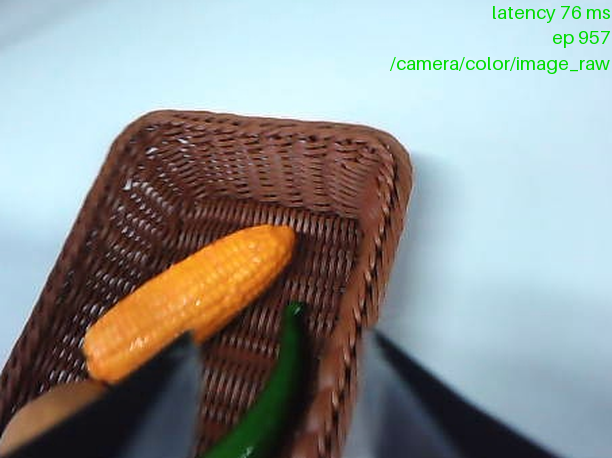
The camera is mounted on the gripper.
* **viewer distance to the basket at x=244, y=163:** 38.2 cm
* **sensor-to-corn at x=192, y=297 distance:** 32.8 cm
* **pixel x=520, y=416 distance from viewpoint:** 31.8 cm
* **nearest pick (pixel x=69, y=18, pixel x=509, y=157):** pixel x=509, y=157
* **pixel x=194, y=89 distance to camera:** 47.8 cm
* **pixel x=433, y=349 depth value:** 34.4 cm
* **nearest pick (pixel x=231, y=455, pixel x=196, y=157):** pixel x=231, y=455
